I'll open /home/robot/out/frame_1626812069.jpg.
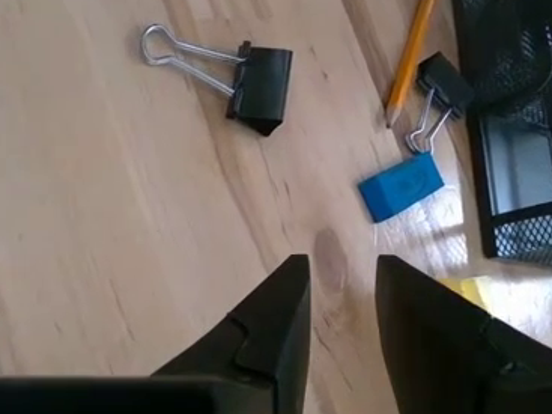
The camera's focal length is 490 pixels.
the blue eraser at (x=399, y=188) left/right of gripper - Right
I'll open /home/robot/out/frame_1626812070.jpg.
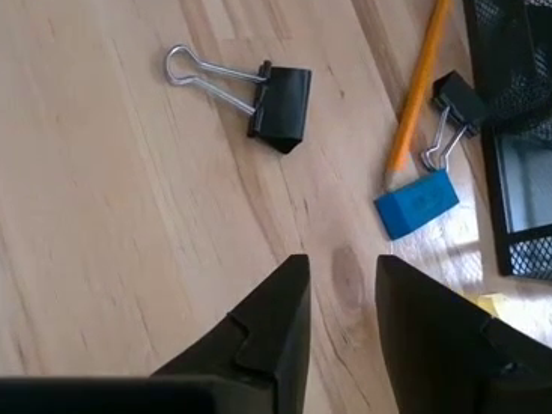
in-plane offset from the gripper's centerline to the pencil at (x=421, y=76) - Right by 5.1 centimetres, up by 2.1 centimetres
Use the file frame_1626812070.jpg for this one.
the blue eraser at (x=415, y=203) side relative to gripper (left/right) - Right
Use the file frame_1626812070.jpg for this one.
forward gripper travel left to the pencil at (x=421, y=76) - 16.7 centimetres
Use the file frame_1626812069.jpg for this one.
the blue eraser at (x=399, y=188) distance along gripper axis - 11.1 centimetres
